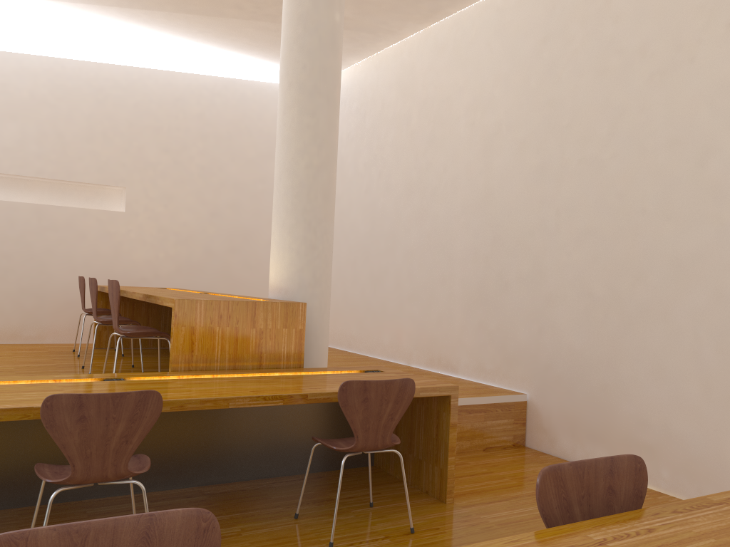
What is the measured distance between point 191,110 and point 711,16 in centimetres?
520

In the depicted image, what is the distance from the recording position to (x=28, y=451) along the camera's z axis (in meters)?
2.93

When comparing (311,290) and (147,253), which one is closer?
(311,290)

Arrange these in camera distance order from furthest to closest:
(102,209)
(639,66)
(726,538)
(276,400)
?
(102,209) > (639,66) > (276,400) > (726,538)

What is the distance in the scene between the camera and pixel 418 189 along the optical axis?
590cm

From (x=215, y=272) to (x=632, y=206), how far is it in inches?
184

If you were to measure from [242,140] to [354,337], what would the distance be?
2616mm

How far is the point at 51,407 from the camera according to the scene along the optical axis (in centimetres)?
207

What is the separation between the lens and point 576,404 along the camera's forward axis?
4.17m

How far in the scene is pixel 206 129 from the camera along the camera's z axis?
278 inches

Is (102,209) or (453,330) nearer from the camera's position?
(453,330)

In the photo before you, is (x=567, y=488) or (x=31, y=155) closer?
(x=567, y=488)

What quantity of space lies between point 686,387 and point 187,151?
5.47m

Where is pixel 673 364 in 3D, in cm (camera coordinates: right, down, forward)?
(175, 52, 359)

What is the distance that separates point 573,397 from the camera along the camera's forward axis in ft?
13.7

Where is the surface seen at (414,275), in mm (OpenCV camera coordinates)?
(461, 17, 5877)

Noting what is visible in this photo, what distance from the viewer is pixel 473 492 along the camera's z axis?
3.44m

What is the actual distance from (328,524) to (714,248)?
8.12 feet

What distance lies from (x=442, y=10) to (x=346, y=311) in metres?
3.21

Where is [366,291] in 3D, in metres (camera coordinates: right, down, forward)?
(0.01, 0.19, 6.64)

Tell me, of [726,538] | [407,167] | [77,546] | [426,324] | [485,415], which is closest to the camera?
[77,546]

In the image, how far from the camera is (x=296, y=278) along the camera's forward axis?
4.16 meters

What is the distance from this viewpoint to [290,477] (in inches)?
140
